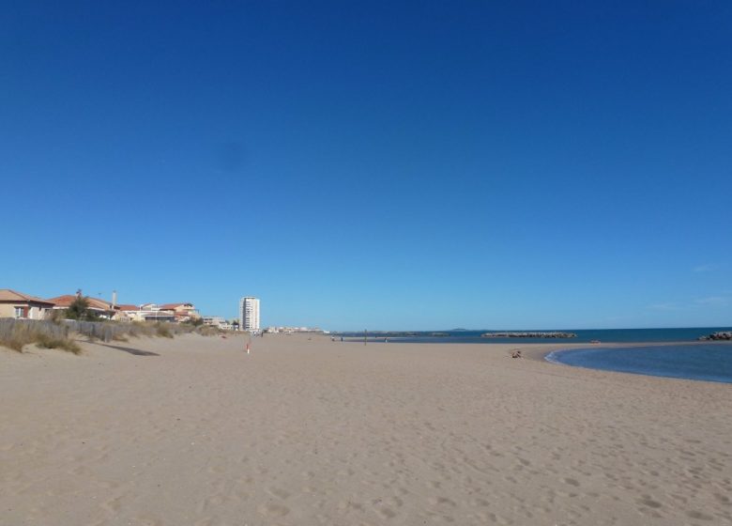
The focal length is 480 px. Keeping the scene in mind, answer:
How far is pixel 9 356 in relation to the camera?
44.3 ft

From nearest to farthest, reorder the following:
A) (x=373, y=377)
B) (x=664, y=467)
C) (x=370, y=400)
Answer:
(x=664, y=467) < (x=370, y=400) < (x=373, y=377)

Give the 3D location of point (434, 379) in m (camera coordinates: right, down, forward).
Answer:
(2.35, 3.98, 16.22)

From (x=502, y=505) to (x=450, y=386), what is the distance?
9754 millimetres

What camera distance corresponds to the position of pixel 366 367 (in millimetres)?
20625

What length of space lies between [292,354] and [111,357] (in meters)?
14.1

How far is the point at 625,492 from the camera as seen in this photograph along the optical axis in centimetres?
529

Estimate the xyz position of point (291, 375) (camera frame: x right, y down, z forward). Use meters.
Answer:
(-2.50, 3.76, 15.98)

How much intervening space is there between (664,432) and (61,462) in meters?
9.43

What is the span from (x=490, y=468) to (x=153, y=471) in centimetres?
403

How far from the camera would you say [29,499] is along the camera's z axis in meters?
4.39

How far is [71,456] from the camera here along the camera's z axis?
5.68 meters

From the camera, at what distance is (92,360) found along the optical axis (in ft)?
52.2

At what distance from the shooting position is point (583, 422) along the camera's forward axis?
927 centimetres

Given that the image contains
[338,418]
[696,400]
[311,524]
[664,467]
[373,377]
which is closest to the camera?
[311,524]

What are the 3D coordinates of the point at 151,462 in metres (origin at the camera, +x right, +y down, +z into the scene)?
(-2.56, 2.38, 5.68)

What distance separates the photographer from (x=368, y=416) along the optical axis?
9078mm

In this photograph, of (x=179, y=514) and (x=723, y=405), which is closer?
(x=179, y=514)

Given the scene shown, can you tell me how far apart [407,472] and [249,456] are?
80.1 inches

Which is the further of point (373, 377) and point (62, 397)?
point (373, 377)

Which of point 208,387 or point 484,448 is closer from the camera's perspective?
point 484,448

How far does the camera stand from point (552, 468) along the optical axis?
20.0 ft

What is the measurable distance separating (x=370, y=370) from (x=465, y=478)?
13725 millimetres
